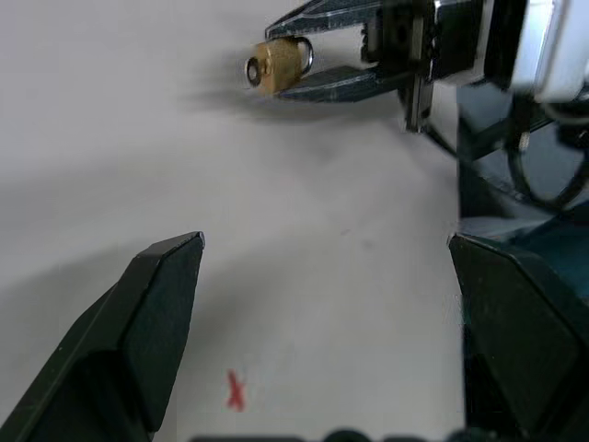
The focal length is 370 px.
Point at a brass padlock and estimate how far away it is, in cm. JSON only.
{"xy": [274, 68], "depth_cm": 16.7}
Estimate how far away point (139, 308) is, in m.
0.065
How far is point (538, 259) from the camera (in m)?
0.077
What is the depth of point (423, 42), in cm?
16.2
